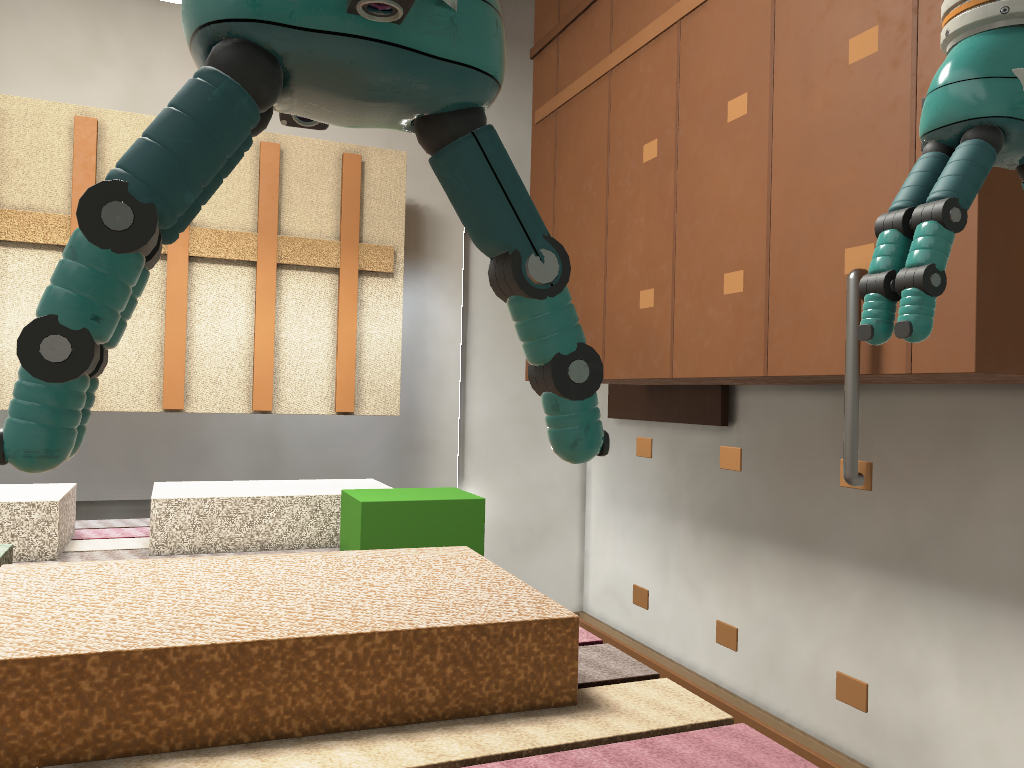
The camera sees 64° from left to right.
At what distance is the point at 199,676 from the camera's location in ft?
2.813

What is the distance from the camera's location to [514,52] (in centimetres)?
332.9

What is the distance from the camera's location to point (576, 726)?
0.943 metres

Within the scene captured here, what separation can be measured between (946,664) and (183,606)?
164.8 centimetres

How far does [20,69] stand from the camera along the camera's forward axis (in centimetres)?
259.5

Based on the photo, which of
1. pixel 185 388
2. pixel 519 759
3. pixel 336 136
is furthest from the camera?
pixel 336 136

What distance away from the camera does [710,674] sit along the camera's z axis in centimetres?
262.4

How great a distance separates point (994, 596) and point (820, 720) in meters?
0.664

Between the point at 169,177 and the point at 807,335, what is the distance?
4.929ft

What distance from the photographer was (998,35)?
0.410m

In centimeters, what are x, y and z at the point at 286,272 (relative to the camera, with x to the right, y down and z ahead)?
(-72.5, -35.8, 262.5)

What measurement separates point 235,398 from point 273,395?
116mm

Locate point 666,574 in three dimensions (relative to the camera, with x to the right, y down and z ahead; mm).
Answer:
(543, 670, 2872)

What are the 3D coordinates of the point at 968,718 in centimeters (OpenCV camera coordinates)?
(99.5, 72.9, 177.9)

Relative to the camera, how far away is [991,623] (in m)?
1.736

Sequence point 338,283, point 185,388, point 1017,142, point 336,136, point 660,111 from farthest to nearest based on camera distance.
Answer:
point 336,136
point 338,283
point 185,388
point 660,111
point 1017,142

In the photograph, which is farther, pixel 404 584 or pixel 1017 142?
pixel 404 584

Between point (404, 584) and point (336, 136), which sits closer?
point (404, 584)

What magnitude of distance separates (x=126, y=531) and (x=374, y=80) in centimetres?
219.5

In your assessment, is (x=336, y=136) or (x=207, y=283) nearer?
(x=207, y=283)

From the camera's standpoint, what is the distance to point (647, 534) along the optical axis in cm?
299.4

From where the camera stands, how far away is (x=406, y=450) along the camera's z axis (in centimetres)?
307.3

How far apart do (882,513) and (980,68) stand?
1.806m
